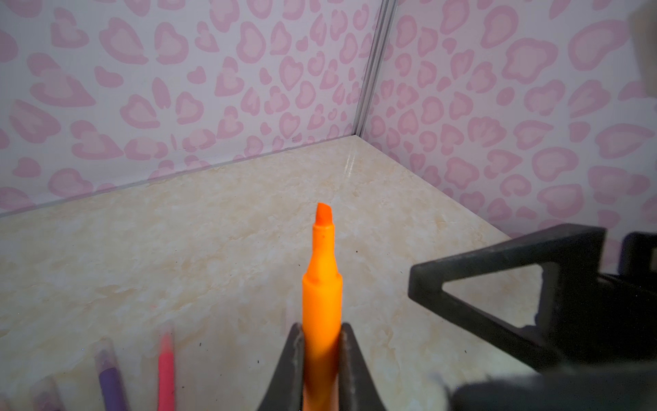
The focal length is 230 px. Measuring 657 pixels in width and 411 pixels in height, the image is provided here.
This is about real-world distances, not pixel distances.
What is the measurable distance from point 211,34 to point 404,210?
0.547 meters

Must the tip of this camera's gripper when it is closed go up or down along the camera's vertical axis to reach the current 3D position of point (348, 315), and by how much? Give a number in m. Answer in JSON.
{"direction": "down", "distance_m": 0.106}

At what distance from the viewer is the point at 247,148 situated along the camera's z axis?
645 millimetres

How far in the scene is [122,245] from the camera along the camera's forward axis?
379mm

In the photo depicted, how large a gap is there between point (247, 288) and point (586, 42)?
722 mm

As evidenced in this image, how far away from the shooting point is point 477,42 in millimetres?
539

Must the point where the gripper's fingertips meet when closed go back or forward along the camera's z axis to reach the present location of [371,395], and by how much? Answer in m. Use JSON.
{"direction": "back", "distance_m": 0.037}

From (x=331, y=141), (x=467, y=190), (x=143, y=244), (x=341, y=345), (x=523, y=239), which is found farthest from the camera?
(x=331, y=141)

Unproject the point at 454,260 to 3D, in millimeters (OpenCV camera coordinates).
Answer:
(63, 24, 107)

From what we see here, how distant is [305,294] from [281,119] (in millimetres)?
644

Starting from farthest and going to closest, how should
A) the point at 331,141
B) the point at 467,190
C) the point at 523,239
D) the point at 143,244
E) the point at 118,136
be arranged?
the point at 331,141
the point at 467,190
the point at 118,136
the point at 143,244
the point at 523,239

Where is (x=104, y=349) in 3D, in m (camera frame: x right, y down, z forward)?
(-0.259, 0.162, 0.276)

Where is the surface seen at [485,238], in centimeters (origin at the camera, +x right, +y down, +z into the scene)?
(38.1, 7.2, 52.8)

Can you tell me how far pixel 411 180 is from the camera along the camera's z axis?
0.665m

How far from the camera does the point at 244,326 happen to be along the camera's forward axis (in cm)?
31.8

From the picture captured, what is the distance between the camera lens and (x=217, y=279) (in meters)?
0.362

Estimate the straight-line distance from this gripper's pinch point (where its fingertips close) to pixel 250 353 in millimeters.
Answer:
255

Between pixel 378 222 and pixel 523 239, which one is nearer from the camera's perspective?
pixel 523 239

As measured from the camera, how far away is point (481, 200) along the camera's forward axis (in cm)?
63.0

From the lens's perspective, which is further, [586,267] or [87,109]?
[87,109]

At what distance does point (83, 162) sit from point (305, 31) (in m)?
0.544

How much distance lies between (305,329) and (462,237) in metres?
0.547

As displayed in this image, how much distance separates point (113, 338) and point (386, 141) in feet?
2.652

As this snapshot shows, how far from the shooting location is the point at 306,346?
0.261ft

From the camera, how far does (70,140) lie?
1.360ft

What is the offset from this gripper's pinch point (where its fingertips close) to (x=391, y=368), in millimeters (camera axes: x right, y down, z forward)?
(97, 154, 214)

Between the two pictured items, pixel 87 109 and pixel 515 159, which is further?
pixel 515 159
